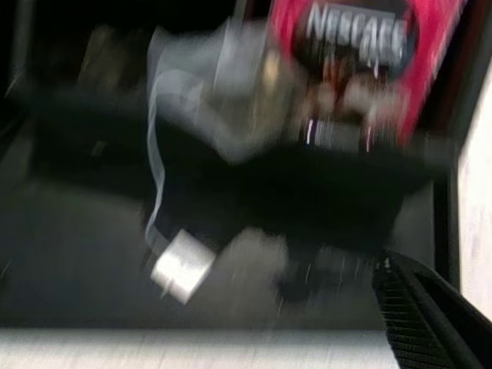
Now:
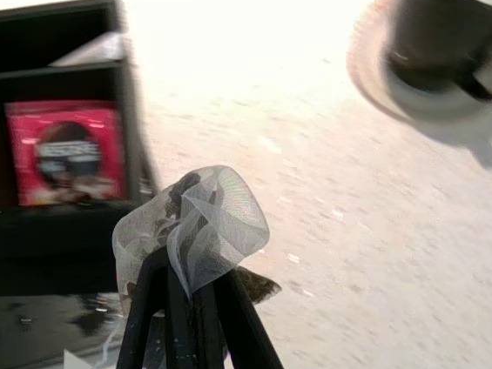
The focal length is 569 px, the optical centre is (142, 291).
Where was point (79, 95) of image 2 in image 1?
out of view
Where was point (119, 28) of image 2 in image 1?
out of view
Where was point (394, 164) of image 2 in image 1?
out of view
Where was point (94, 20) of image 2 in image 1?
out of view
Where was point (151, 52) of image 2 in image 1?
out of view
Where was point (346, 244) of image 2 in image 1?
out of view
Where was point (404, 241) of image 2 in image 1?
out of view
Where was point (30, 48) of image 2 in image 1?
out of view
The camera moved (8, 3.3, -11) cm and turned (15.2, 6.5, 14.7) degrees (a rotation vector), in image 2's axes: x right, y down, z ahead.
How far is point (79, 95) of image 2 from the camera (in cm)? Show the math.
In image 1: out of view, so can't triangulate
Estimated depth ≈ 33.7 cm
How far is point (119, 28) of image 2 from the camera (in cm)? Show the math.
In image 1: out of view, so can't triangulate
Estimated depth ≈ 31.7 cm
